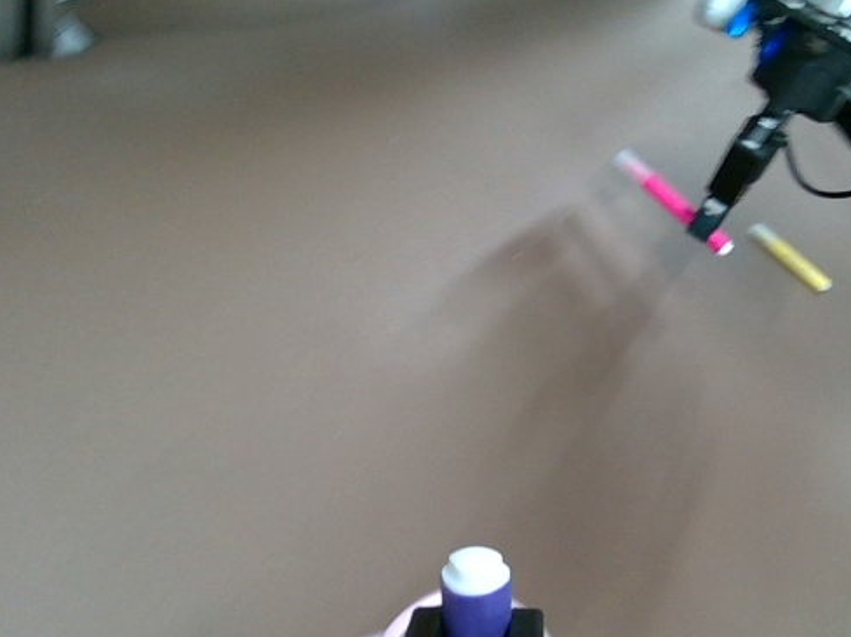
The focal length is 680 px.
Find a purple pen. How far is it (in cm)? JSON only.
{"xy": [474, 576], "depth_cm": 14.8}
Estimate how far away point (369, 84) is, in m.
0.570
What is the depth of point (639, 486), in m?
0.519
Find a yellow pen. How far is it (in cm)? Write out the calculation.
Location: (777, 246)
Edge pixels: (754, 227), (827, 289)
Span in the image = sqrt((827 - 754)^2 + (289 - 227)^2) = 96 px
True span: about 13.1 cm
Distance = focal length * true span / span in the image = 680 * 13.1 / 96 = 92.8 cm
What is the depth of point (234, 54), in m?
0.497
